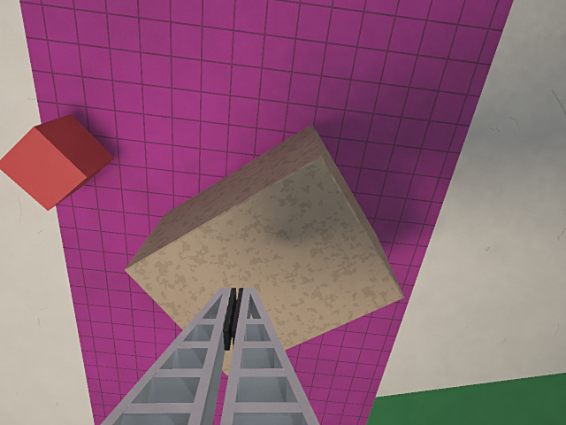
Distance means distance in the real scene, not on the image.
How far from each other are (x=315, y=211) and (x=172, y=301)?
8.6 centimetres

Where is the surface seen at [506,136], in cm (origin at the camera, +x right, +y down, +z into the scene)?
(12.8, -4.3, 20.3)

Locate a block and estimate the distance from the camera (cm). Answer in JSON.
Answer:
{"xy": [55, 160], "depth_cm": 17.8}

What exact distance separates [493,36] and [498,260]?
0.141m

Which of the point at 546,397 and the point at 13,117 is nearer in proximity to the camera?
the point at 13,117

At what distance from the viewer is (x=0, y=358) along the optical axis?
287mm

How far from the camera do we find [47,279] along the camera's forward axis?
25.2 centimetres

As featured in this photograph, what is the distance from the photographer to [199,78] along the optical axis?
191 mm

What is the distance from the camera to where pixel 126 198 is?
0.223 metres

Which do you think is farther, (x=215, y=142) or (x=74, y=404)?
(x=74, y=404)

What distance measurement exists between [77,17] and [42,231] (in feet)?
0.446

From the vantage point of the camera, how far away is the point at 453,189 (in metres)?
0.217

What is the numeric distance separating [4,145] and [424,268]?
274 mm

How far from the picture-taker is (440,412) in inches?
23.79

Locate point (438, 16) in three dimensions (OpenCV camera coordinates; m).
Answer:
(0.077, -0.097, 0.176)

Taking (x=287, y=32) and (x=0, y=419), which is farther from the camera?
(x=0, y=419)

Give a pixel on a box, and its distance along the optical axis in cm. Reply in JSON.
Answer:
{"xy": [271, 246], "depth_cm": 16.3}

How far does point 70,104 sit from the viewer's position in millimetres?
198

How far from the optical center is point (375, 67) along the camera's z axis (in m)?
0.187
